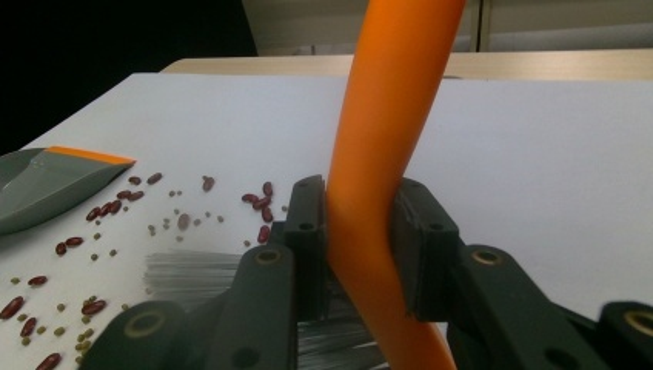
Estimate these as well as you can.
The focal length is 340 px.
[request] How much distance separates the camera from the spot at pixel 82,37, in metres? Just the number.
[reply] 0.838
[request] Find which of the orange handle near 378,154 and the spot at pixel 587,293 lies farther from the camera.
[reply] spot at pixel 587,293
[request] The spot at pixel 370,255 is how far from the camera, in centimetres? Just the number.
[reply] 8.9
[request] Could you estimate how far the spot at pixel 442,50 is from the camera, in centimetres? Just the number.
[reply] 7.6
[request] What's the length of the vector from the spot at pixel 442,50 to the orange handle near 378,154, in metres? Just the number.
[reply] 0.028
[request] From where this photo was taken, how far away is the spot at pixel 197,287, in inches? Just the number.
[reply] 9.2
